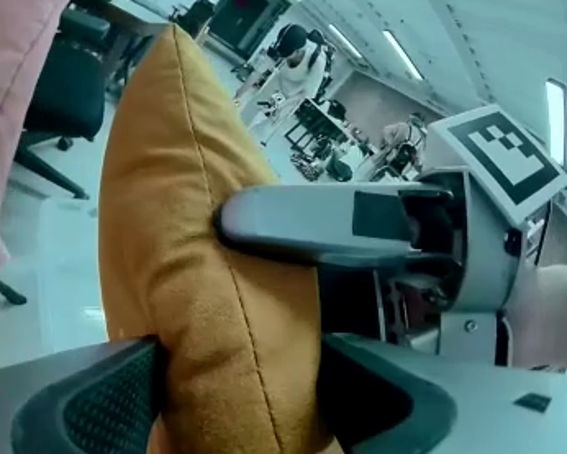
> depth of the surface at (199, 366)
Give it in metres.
0.072 m
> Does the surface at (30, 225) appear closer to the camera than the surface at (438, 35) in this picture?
yes
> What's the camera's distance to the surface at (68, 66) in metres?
0.493 m
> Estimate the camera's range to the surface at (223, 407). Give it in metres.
0.069 m
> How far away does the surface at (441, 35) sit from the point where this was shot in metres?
2.878 m
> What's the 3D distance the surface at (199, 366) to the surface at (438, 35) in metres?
4.786 m
